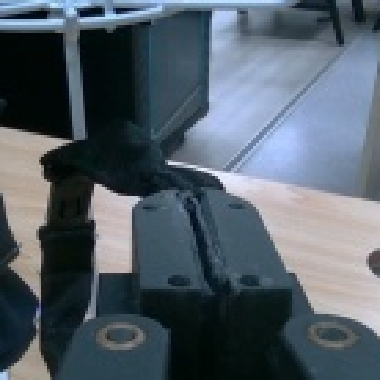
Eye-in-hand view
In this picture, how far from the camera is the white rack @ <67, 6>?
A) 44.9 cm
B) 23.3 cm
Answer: B
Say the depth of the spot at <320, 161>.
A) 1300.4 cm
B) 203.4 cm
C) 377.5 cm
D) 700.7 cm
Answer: B
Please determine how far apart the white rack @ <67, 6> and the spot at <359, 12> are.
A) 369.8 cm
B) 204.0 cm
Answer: A
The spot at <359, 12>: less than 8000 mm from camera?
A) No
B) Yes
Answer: B
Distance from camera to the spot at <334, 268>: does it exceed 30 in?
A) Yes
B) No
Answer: B
